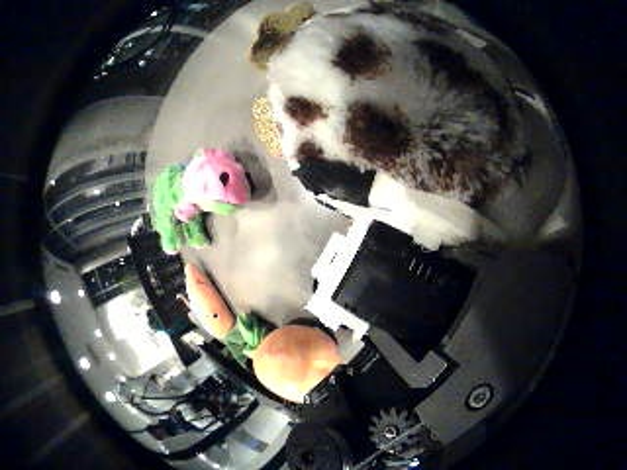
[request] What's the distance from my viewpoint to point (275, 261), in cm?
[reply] 15.7 cm
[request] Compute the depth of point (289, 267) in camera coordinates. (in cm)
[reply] 15.0 cm
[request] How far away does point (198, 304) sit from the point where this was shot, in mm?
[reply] 203 mm
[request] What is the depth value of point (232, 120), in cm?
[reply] 14.2 cm
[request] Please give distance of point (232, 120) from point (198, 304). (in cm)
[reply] 29.5 cm
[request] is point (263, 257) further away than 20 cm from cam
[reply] no
